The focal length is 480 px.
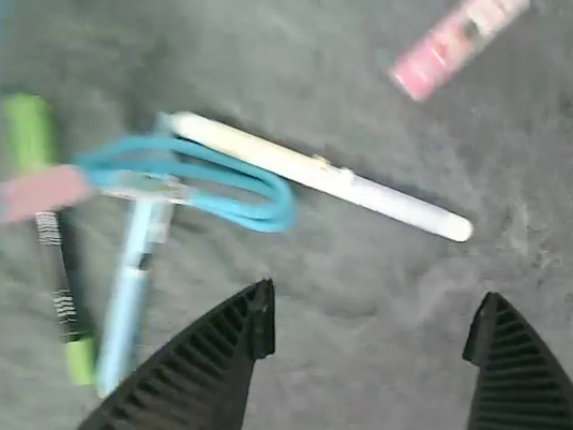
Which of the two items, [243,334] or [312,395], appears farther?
[312,395]

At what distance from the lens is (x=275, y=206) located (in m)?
0.225

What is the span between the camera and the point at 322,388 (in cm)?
25.1

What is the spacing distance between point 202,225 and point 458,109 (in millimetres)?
130

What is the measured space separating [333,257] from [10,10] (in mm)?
177

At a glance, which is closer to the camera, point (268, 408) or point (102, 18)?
point (102, 18)

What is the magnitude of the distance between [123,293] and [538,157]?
8.10 inches

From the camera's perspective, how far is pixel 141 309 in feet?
0.796

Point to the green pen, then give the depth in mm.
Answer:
(32,136), 217 mm

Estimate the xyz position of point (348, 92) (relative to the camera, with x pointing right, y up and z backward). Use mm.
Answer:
(28, 55, -216)

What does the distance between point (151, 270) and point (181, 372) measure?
0.148 m

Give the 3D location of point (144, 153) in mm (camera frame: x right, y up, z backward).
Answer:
(-64, 27, -222)

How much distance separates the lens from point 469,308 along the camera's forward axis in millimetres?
237

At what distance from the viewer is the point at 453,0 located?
0.675 feet

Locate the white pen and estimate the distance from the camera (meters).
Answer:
(318, 174), 0.221 meters

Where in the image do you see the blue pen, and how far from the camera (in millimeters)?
(126,286), 236 millimeters

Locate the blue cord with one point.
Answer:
(216, 183)

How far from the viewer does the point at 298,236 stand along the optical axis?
23.2cm

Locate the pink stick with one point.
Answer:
(460,30)

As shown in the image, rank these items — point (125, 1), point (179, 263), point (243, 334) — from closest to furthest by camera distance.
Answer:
point (243, 334) → point (125, 1) → point (179, 263)

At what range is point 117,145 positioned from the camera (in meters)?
0.222

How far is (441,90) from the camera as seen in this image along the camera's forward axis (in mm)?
214

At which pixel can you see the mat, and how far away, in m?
[564,157], 0.219 m
